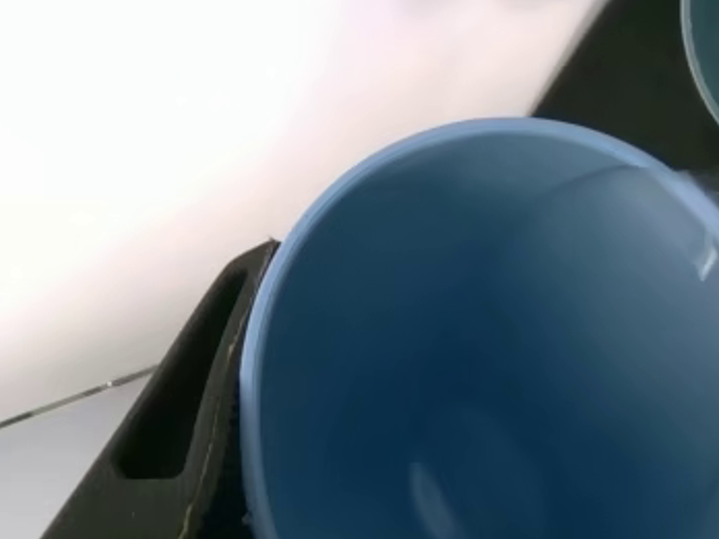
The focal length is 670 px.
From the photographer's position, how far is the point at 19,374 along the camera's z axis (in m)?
0.359

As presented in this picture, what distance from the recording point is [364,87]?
264 mm

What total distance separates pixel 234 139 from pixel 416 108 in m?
0.077

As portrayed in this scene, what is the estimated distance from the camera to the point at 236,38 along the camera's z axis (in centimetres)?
22.5

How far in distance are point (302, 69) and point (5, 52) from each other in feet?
0.300

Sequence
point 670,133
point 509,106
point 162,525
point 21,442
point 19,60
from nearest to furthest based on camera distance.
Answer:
point 162,525 → point 19,60 → point 670,133 → point 509,106 → point 21,442

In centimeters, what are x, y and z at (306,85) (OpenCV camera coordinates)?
(-1.8, -6.8, 25.3)

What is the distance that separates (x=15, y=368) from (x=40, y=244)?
106 mm

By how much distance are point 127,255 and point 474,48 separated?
17.2 cm

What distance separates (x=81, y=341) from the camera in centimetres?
35.4

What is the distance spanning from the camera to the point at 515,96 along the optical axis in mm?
299

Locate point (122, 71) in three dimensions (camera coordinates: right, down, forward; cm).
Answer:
(-7.3, -6.2, 22.1)

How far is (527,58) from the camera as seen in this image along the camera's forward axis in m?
0.278

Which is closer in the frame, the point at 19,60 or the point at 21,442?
the point at 19,60

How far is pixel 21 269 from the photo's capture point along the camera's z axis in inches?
11.39

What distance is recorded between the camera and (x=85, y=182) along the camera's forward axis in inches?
10.19

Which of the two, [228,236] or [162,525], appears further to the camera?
[228,236]
